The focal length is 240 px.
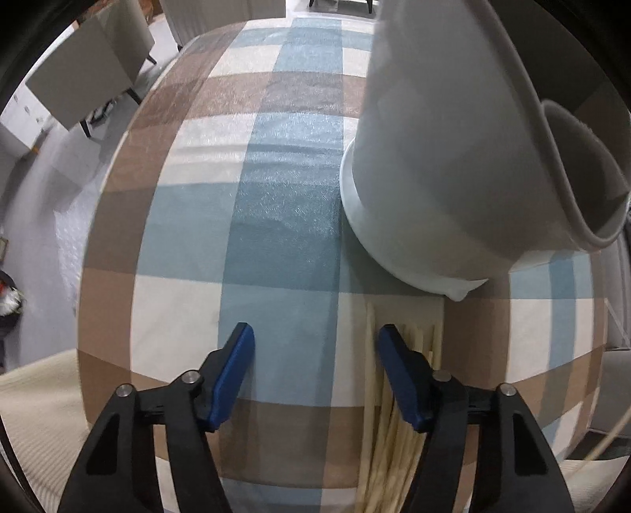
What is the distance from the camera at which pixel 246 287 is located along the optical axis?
13.0cm

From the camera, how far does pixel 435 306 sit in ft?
0.435

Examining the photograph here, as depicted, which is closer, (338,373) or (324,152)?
(338,373)

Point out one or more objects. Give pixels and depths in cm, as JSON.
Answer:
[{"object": "checked tablecloth", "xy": [276, 221], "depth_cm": 13.7}]

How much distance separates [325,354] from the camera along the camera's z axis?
0.125 meters

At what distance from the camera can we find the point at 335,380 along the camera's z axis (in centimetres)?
12.2

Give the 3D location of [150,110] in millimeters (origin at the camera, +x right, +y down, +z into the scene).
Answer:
(-157, -152, 155)

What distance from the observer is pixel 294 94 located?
0.526ft

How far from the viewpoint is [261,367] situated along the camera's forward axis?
0.400ft

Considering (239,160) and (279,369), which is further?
(239,160)

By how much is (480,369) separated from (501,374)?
0.026 metres

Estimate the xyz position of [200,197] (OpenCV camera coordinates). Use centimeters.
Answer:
(-7.3, -4.6, 13.8)

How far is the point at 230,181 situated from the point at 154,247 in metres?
0.065

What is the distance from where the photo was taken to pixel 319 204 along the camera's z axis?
0.460 feet

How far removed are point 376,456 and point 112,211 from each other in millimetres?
246

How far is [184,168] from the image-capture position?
0.142 metres

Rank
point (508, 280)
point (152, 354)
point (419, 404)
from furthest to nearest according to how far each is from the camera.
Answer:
1. point (508, 280)
2. point (152, 354)
3. point (419, 404)
